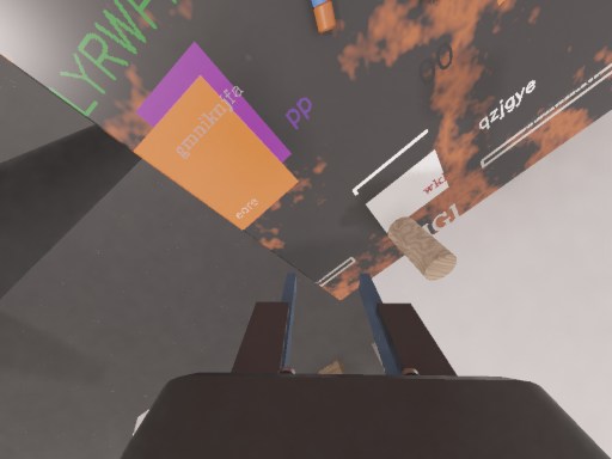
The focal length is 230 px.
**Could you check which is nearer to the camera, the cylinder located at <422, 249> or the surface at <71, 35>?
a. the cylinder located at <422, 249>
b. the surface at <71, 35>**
b

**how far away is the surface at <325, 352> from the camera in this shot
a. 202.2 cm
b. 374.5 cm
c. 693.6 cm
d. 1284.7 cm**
a

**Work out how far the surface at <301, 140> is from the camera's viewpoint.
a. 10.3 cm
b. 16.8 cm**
b

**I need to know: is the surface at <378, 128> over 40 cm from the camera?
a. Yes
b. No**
b

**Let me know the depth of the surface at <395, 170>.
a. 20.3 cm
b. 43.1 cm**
a

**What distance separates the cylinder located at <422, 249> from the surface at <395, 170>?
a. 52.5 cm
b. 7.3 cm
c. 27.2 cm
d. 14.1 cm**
b

